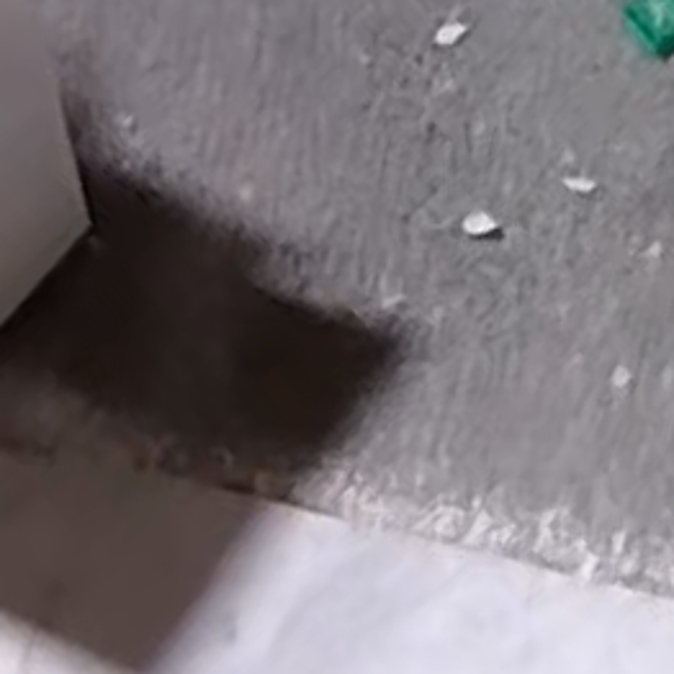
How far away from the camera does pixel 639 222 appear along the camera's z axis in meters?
0.620

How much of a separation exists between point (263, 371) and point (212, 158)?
0.336 ft

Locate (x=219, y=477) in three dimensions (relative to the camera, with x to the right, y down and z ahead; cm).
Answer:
(-4.0, 4.8, 55.9)

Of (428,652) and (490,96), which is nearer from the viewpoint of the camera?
(428,652)

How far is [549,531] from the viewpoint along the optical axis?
54.5cm

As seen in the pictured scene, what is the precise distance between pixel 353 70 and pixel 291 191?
68mm

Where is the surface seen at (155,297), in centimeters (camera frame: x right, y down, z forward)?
(-6.6, -1.4, 59.7)

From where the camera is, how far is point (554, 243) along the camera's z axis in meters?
0.615

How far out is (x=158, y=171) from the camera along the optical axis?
0.635 meters

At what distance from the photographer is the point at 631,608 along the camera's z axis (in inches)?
20.64

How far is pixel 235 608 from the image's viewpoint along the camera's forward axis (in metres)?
0.523

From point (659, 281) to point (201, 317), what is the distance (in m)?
0.173

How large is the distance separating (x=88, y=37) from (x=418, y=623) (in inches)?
11.58

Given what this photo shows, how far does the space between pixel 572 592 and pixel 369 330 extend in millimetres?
127

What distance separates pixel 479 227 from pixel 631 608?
16.7 centimetres

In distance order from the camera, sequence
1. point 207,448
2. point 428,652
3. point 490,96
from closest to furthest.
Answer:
point 428,652
point 207,448
point 490,96

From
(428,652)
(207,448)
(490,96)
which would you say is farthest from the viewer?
(490,96)

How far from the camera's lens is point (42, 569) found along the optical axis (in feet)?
1.764

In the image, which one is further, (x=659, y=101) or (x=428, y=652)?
(x=659, y=101)

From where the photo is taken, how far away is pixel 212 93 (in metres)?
0.658

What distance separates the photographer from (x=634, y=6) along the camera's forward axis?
26.50 inches

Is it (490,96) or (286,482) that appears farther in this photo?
(490,96)

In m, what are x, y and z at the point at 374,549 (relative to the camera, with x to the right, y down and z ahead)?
(0.013, 0.071, 0.540)
